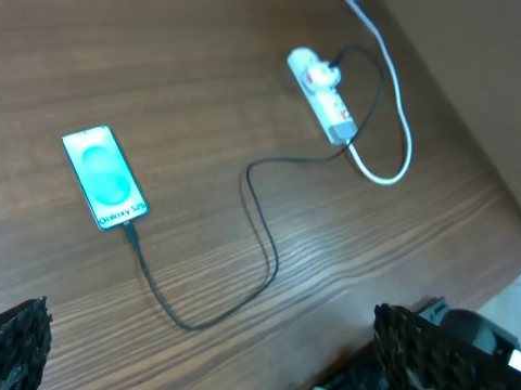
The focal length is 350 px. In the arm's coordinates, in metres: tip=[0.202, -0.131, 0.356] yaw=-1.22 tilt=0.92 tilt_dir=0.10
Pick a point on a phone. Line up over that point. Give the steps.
Phone: pixel (112, 190)
Going straight down, the gripper lands at: (118, 346)
Gap right in the picture ≈ -0.034 m
Gap up in the picture ≈ 0.195 m
Picture right, in the arm's axes = (cos(yaw), sin(yaw)) = (cos(-1.22), sin(-1.22)) = (0.344, -0.939)
Picture up, in the arm's axes = (-sin(yaw), cos(yaw)) = (0.939, 0.344)
Move = gap right × picture right + gap up × picture up = -0.034 × (0.344, -0.939) + 0.195 × (0.939, 0.344) = (0.171, 0.099) m
Goal = tip + move = (0.202, -0.131) + (0.171, 0.099) = (0.373, -0.032) m
Distance to move = √(0.171² + 0.099²) = 0.198 m
Lined up before the move (within 0.02 m)? 0.198 ≥ 0.02, so no
